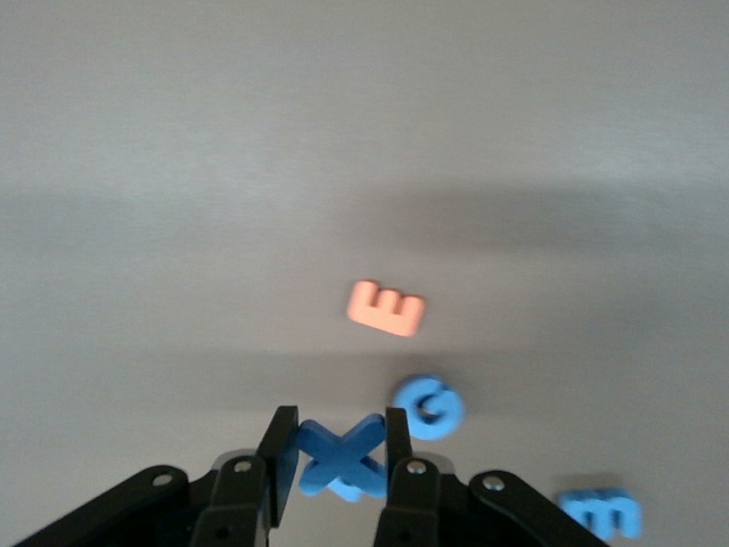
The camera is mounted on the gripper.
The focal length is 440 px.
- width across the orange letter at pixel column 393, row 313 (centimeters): 2.0
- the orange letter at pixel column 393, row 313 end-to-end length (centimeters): 3.5
